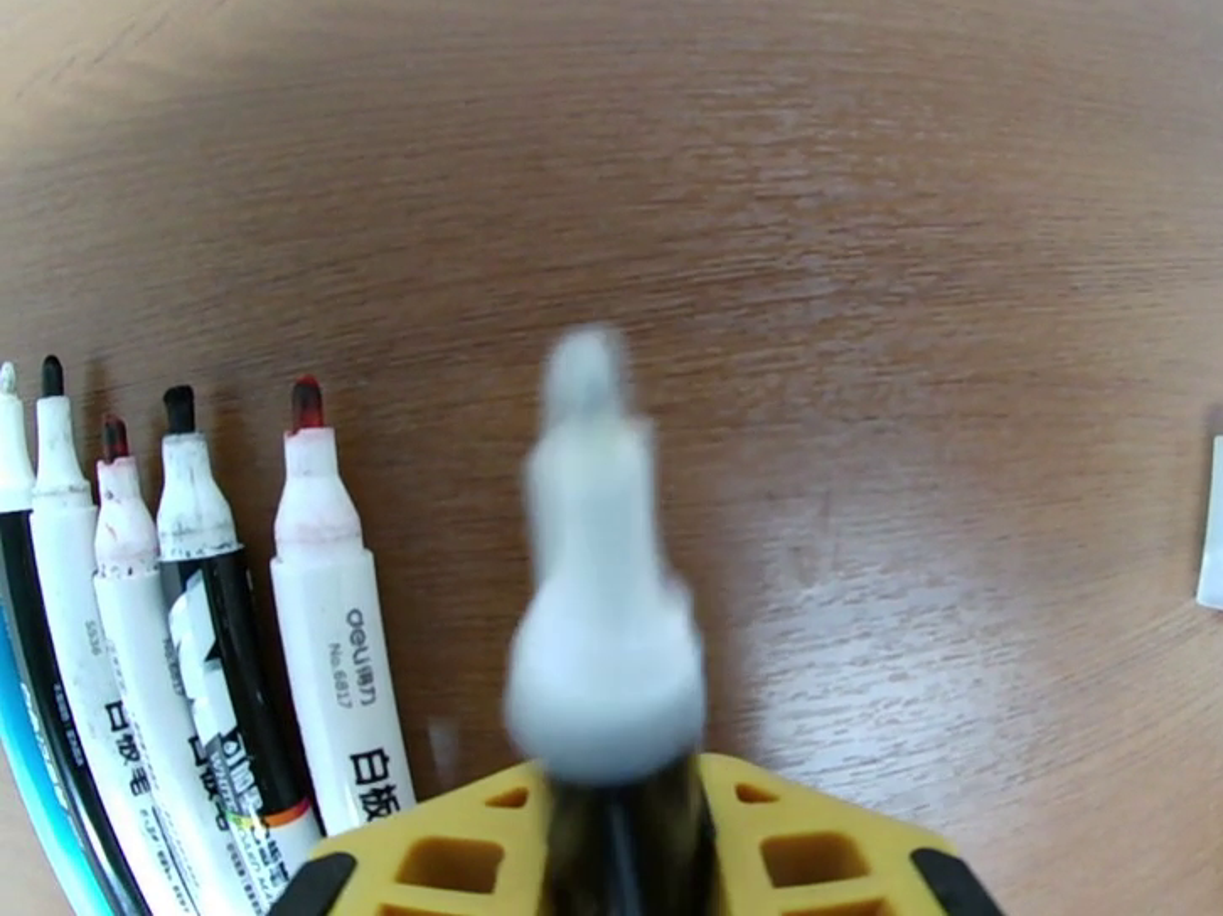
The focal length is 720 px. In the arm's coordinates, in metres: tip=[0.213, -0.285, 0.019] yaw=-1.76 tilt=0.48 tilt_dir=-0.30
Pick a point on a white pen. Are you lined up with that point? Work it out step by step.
White pen: pixel (133, 608)
Going straight down, the gripper lands at: (649, 738)
Gap right in the picture: about -0.079 m
Gap up in the picture: about 0.020 m
Picture right, in the arm's axes = (cos(yaw), sin(yaw)) = (cos(-1.76), sin(-1.76)) = (-0.188, -0.982)
Picture up, in the arm's axes = (-sin(yaw), cos(yaw)) = (0.982, -0.188)
Move = gap right * picture right + gap up * picture up = -0.079 * (-0.188, -0.982) + 0.020 * (0.982, -0.188) = (0.034, 0.074) m
New position = tip + move = (0.213, -0.285) + (0.034, 0.074) = (0.247, -0.211) m
Length of the move = sqrt(0.034^2 + 0.074^2) = 0.081 m
Lined up (within 0.02 m)? 0.081 >= 0.02, so no
